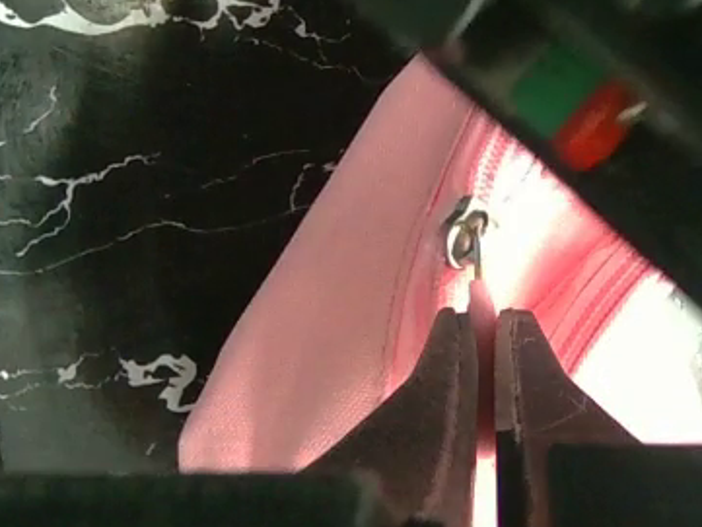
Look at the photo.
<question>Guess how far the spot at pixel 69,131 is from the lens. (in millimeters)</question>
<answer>approximately 237 millimeters</answer>
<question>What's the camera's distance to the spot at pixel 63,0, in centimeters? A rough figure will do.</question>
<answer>approximately 22 centimeters</answer>
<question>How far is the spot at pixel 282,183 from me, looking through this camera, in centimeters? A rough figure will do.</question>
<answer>approximately 27 centimeters</answer>
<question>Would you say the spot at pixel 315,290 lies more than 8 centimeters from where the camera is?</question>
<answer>yep</answer>
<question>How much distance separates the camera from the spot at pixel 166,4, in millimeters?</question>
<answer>approximately 233 millimeters</answer>
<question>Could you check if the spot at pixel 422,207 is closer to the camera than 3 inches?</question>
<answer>nope</answer>
